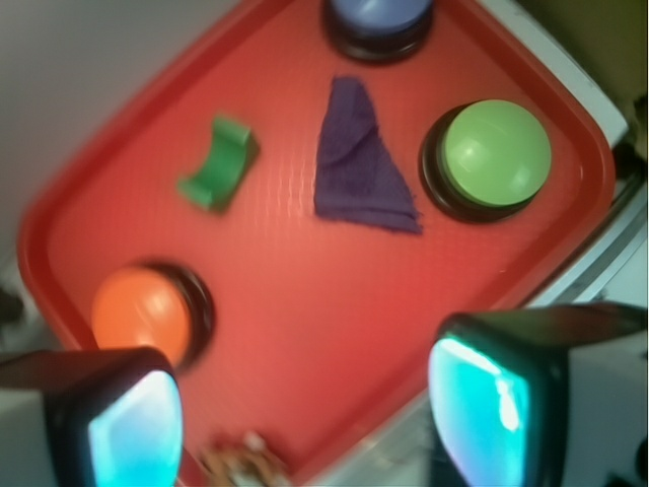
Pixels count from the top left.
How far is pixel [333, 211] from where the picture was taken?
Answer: Somewhere near 25 centimetres.
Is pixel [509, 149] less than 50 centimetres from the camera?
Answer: Yes
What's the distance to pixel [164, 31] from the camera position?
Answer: 27 centimetres or so.
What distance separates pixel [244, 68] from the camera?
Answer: It's about 27 centimetres away.
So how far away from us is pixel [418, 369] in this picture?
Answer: Estimated at 24 centimetres.
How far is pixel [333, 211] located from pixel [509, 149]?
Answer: Close to 13 centimetres.
